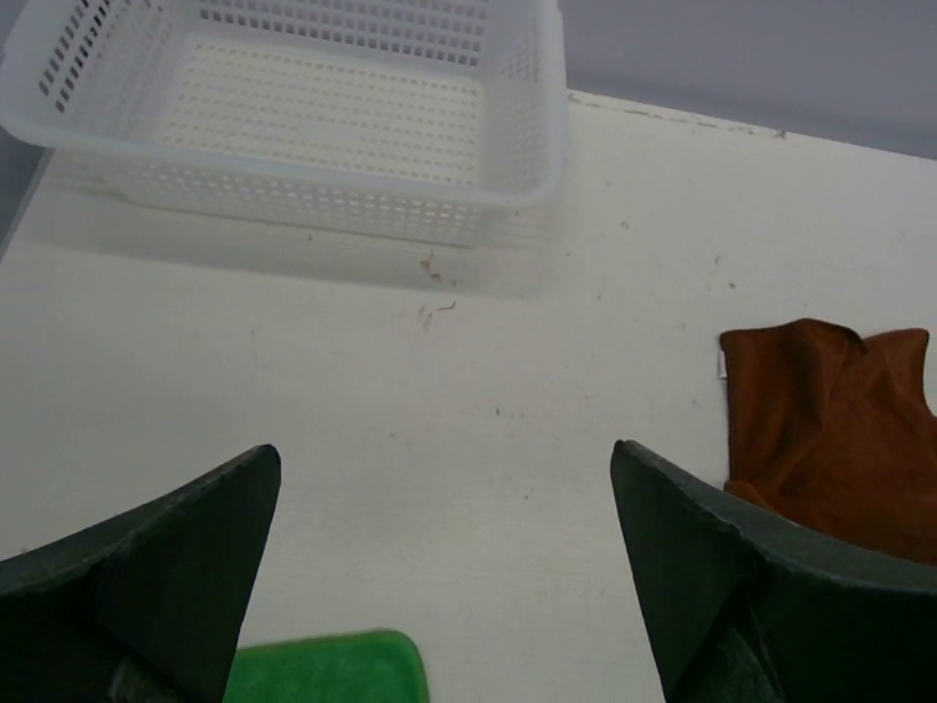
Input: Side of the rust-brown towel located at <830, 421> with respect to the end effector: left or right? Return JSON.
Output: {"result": "right"}
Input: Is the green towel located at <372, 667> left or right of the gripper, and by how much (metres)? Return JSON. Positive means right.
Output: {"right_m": -0.053}
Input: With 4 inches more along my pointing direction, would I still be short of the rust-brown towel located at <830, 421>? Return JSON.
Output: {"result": true}
